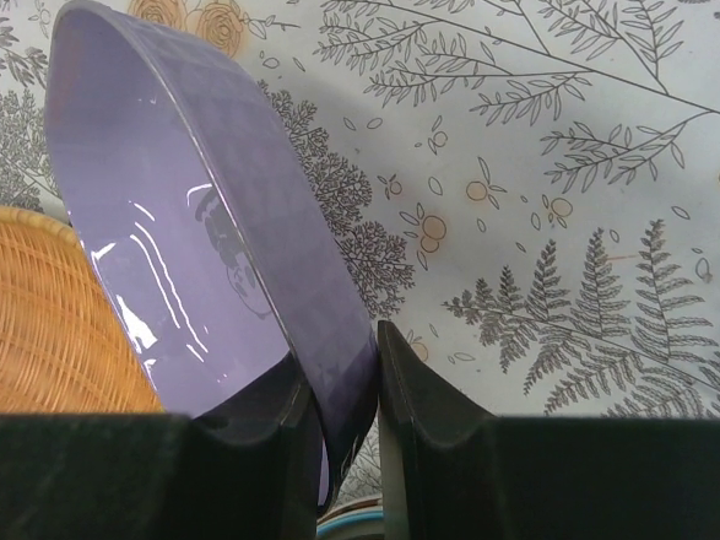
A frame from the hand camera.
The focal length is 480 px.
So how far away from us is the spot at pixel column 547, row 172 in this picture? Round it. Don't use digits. nineteen centimetres
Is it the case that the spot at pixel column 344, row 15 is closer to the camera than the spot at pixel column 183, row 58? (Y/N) N
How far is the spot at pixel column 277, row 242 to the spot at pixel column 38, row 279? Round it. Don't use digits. thirty centimetres
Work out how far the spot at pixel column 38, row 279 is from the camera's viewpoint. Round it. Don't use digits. thirty-two centimetres
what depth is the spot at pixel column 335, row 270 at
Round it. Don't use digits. eleven centimetres
